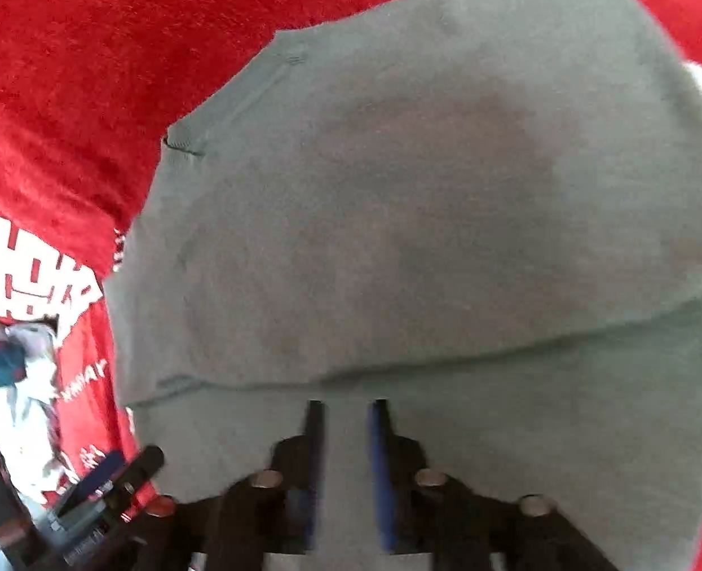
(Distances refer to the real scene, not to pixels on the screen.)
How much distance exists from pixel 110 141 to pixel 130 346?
179mm

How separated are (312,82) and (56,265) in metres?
0.516

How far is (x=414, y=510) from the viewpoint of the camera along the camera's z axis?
69 mm

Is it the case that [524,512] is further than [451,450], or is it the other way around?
[451,450]

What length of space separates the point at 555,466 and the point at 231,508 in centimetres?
10.2

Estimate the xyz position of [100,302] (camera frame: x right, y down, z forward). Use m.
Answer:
(-0.380, 0.014, 0.427)

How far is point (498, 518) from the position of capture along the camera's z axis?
63mm

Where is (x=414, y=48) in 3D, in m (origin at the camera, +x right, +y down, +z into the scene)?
(0.033, -0.125, 0.149)

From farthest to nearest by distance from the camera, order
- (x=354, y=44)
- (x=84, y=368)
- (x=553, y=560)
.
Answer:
(x=84, y=368) > (x=354, y=44) > (x=553, y=560)

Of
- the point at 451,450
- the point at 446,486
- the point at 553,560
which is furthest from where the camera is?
the point at 451,450

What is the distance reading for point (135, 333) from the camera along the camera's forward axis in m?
0.247

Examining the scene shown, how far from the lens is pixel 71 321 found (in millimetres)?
492

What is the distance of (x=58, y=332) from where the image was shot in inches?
21.63

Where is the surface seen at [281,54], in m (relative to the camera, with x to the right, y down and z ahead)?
(-0.042, -0.148, 0.181)

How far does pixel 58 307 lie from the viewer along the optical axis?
53.1cm

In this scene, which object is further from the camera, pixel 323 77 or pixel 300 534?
pixel 323 77

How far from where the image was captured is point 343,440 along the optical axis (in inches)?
5.49

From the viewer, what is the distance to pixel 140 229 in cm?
26.4

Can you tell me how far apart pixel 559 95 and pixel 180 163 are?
247mm

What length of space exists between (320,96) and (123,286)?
0.239 metres

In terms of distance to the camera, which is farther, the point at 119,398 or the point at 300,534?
the point at 119,398

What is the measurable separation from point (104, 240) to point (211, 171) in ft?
0.754

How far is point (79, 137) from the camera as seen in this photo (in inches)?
8.15
